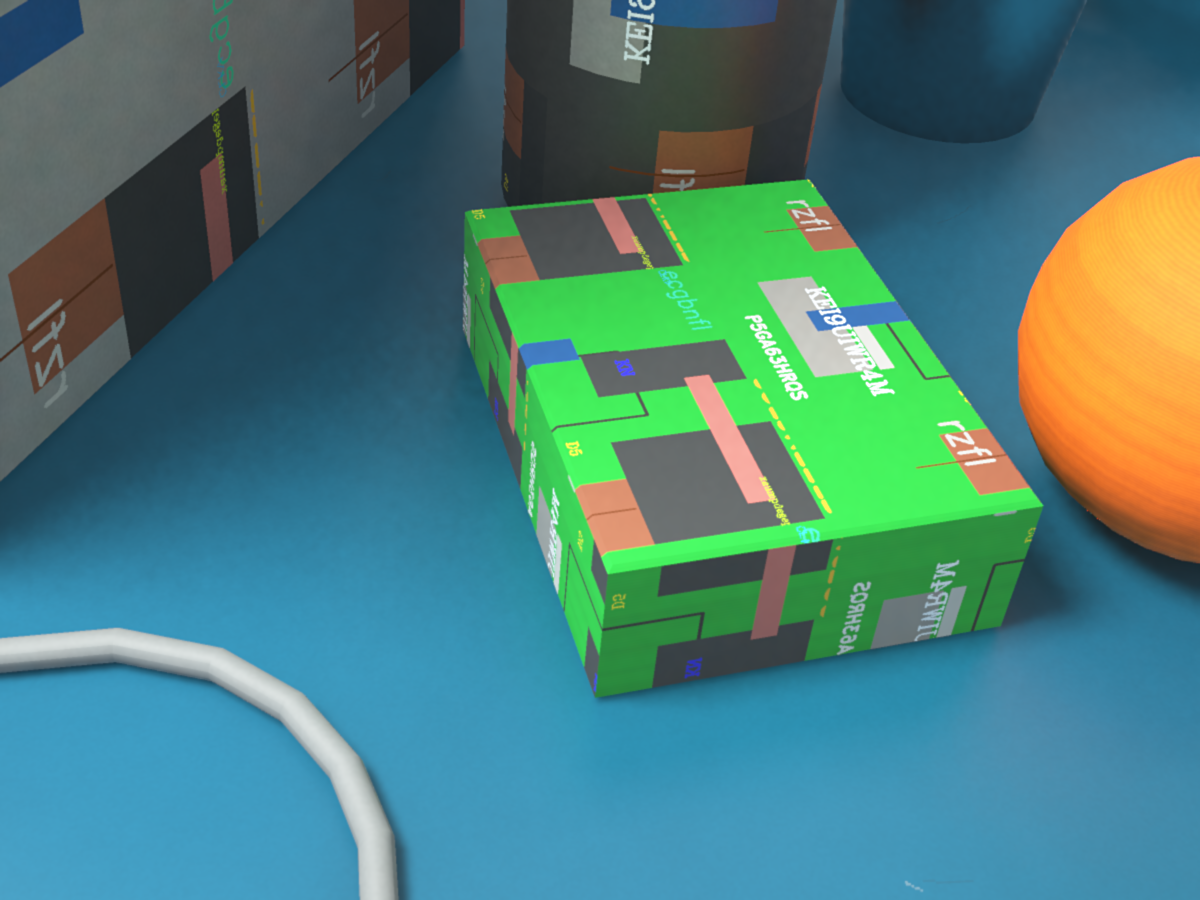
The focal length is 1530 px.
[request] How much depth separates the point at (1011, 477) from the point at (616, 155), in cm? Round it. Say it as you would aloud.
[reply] six centimetres
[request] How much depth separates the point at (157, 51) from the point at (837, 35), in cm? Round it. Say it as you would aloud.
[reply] fourteen centimetres
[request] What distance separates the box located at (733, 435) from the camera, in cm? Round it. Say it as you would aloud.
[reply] twenty-three centimetres
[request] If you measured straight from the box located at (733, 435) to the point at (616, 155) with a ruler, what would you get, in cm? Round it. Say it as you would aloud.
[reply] eight centimetres
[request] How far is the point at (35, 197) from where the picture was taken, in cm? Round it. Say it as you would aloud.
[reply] twenty-three centimetres
